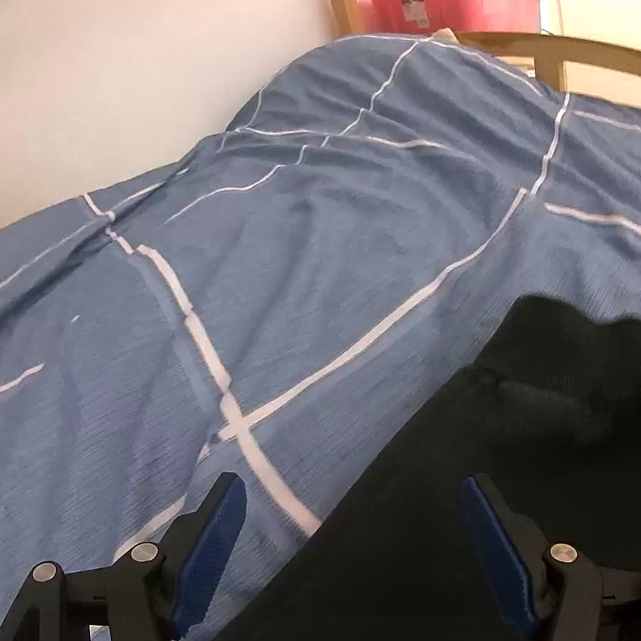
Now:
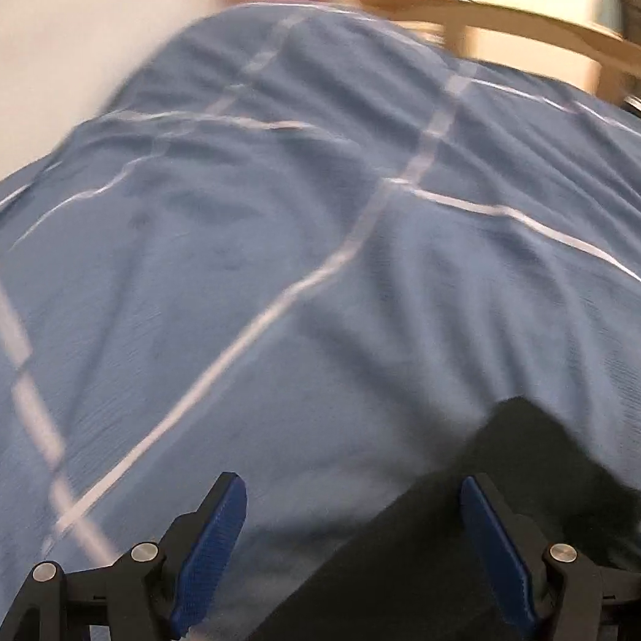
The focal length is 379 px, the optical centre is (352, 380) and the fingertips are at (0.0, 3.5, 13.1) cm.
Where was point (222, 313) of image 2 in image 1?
[385, 283]
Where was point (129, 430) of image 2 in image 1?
[302, 364]
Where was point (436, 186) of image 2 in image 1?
[553, 199]
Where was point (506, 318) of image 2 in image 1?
[625, 297]
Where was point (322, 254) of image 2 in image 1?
[470, 244]
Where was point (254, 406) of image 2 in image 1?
[419, 354]
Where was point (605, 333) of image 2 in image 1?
out of view
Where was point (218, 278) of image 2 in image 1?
[378, 256]
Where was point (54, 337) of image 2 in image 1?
[225, 288]
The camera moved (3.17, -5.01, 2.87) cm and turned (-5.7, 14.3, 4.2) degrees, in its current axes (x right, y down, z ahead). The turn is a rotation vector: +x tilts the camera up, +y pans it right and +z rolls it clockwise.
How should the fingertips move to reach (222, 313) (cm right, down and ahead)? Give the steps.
Match in image 1: (385, 283)
Lens distortion: small
Corrected for the turn = (385, 283) rotated by (5.7, -14.3, -4.2) degrees = (280, 241)
Parallax in y = 241 - 313 = -72 px
Pixels from centre = 241 - 380 = -139 px
Depth = (focal length * move down - pixels from centre * move ahead) / parallax = (379 * (-5.01) - (-139) * 2.87) / (-72) = (-1898.79 - (-398.93)) / (-72) = -1499.86 / (-72) = 20.8 cm
Right of the camera ≈ -7.6 cm
Down from the camera ≈ -3.9 cm
From the fingertips = (right, down, depth) - fingertips = (-7.6, -3.9, 20.8) - (0.0, 3.5, 13.1) = (-7.6, -7.4, 7.7) cm
If I closed now, would that point be between the fingertips? no
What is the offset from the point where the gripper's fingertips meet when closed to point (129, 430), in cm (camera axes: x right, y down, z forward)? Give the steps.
Match in image 1: (302, 364)
Lens distortion: too large to triangulate
Depth ≈ 16.6 cm
Right of the camera ≈ -11.2 cm
Down from the camera ≈ 2.5 cm
From the fingertips = (right, down, depth) - fingertips = (-11.2, 2.5, 16.6) - (0.0, 3.5, 13.1) = (-11.2, -1.0, 3.5) cm
If I closed now, would that point be between the fingertips? no
